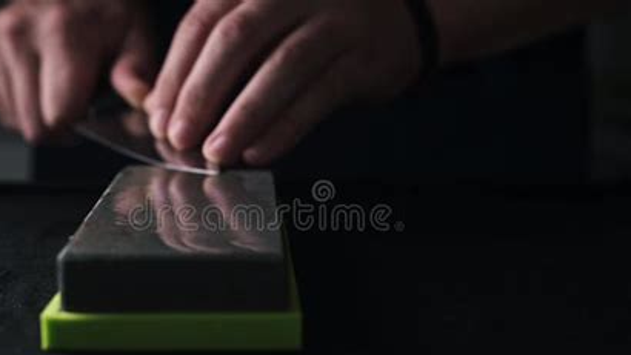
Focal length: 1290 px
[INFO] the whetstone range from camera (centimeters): 42.2
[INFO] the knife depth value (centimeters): 60.1
